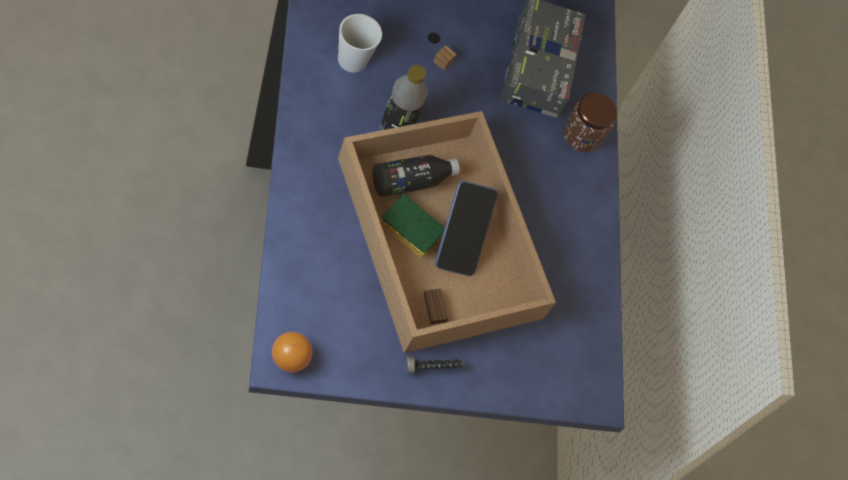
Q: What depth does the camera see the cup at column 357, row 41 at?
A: 254 cm
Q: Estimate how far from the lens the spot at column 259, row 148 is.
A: 338 cm
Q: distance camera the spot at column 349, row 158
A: 239 cm
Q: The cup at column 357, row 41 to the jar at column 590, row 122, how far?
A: 45 cm
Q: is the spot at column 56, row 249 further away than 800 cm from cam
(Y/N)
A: N
